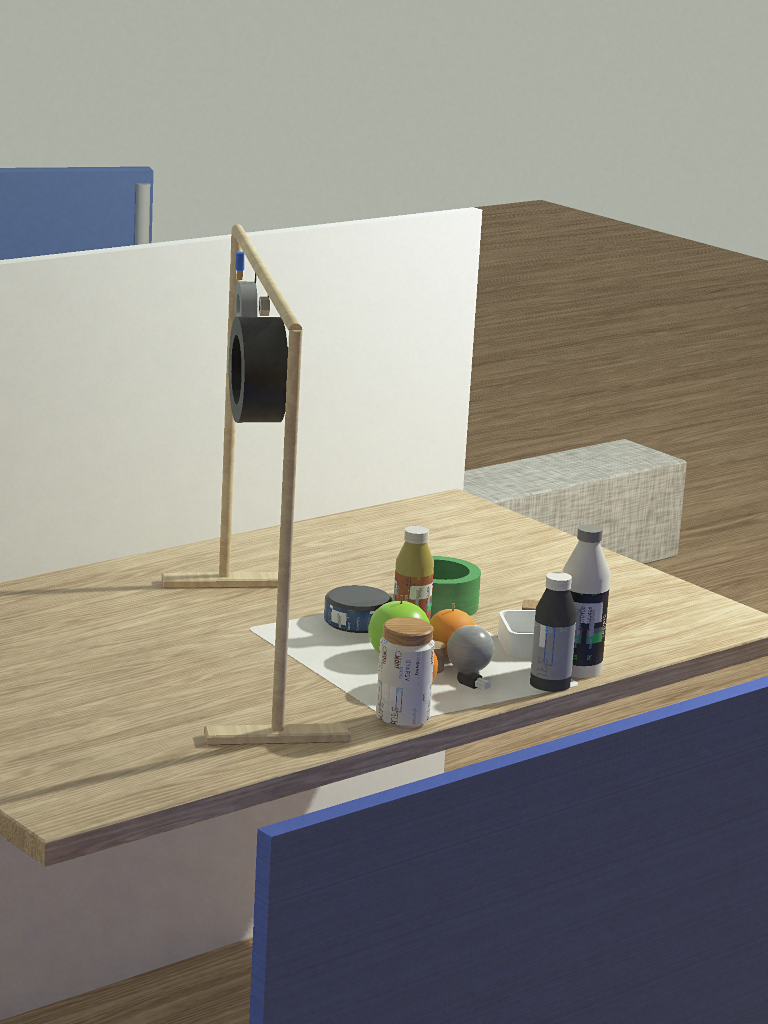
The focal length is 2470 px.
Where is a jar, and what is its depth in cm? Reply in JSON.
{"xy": [405, 672], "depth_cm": 276.4}
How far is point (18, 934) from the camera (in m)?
3.351
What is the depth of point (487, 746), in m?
4.350
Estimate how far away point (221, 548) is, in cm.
318.8
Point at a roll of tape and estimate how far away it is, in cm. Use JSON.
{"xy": [258, 369], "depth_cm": 265.1}
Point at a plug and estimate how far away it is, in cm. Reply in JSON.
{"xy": [472, 680], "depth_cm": 291.0}
